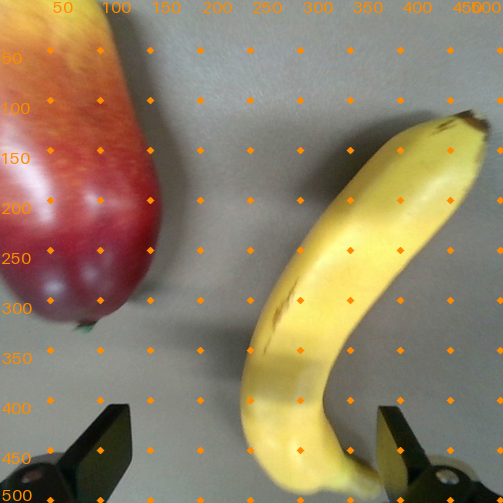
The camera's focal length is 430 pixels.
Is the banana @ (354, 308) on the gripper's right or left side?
right

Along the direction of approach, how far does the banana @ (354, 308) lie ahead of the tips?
5 mm

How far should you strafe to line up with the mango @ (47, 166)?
62 mm to the left

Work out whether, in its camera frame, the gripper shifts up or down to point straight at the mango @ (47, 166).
up

